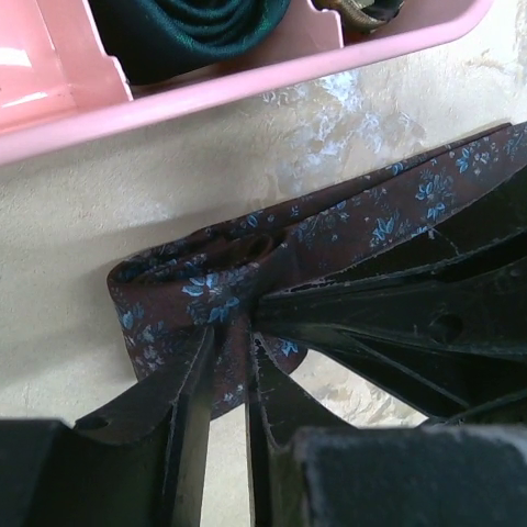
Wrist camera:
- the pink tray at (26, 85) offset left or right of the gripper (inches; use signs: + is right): -2.7
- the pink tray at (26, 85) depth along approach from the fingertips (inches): 2.5
